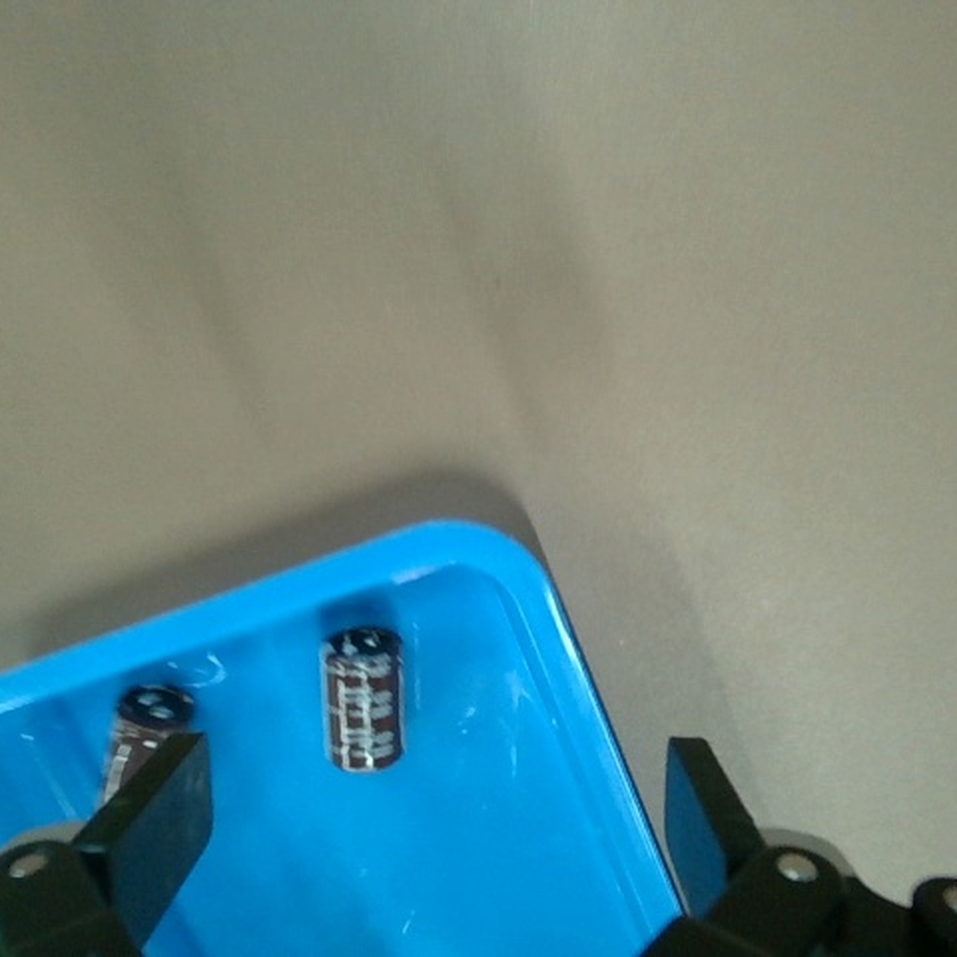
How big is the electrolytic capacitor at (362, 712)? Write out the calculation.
True size ≈ 5.0 cm
Edges: (361, 629), (364, 770)
Apparent size = √((364 − 361)² + (770 − 629)²) = 141 px
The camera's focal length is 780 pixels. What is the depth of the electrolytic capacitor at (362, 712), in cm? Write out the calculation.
Depth = focal length × true size / apparent size = 780 × 5.0 / 141 = 27.7 cm
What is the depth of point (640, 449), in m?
0.274
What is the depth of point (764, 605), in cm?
28.4
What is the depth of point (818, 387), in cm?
26.3
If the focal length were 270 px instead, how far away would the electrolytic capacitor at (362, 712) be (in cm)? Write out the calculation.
Depth = focal length × true size / apparent size = 270 × 5.0 / 141 = 9.6 cm
